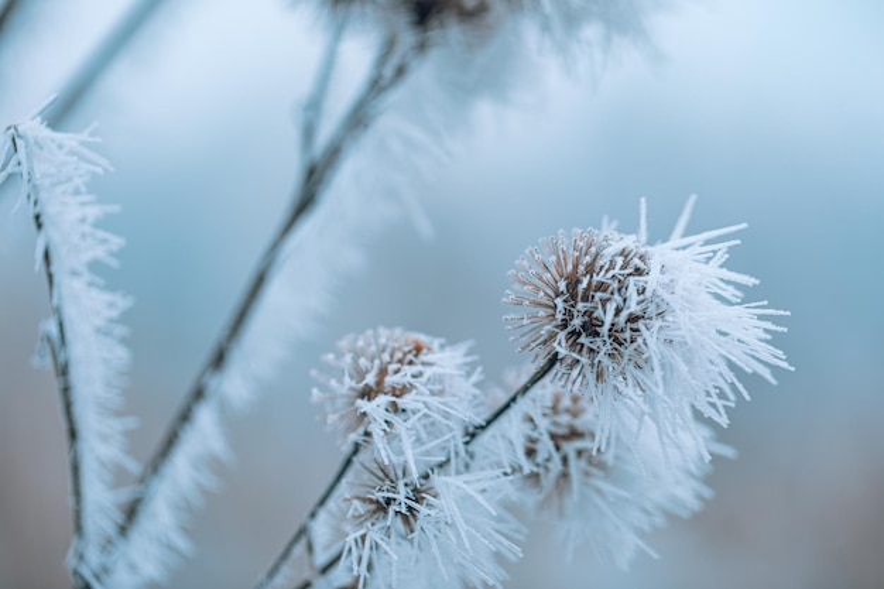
Looking through the camera, the frosted seed head at 400,396 is about 0.176 meters away.
In reality, the thistle seed head at 585,304 is 0.023 meters wide.
The estimated width of the frosted seed head at 400,396 is 0.028 meters.
distance from the thistle seed head at 585,304 to the frosted seed head at 400,396 is roughly 0.036 meters
